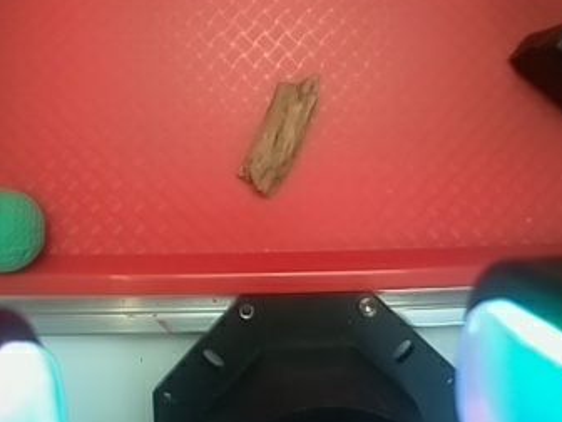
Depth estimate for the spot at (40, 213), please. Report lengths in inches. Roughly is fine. about 11 inches
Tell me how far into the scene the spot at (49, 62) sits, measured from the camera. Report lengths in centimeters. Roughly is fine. about 29 centimeters
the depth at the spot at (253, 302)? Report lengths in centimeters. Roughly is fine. about 29 centimeters
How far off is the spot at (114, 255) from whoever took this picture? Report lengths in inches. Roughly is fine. about 12 inches
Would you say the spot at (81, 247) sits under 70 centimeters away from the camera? yes
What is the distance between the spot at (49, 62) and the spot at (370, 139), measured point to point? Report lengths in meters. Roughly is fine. about 0.18 meters
